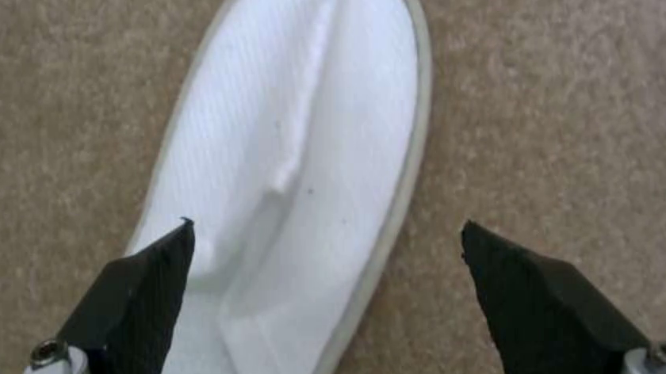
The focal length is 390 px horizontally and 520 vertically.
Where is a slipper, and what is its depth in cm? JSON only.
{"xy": [319, 147], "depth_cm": 15.7}
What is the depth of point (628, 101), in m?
0.163
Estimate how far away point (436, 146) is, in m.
0.171
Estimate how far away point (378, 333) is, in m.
0.155
